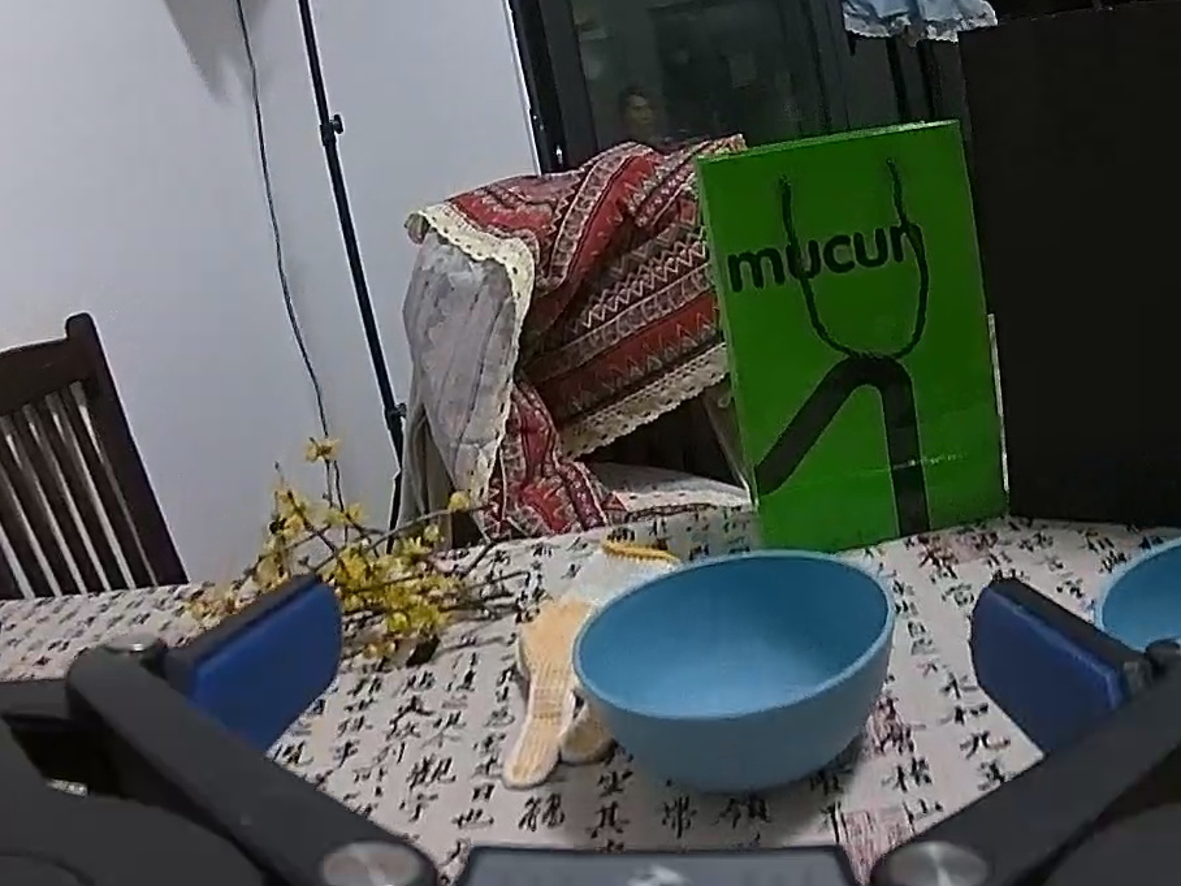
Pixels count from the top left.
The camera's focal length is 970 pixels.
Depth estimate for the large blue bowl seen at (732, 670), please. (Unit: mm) ~498 millimetres.
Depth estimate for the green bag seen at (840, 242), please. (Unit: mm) ~605 millimetres.
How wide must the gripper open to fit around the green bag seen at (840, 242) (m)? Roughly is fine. ~0.17 metres.
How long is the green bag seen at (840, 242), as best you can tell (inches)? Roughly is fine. ~11 inches.
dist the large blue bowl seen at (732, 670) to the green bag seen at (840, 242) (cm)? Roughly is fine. ~27 centimetres.
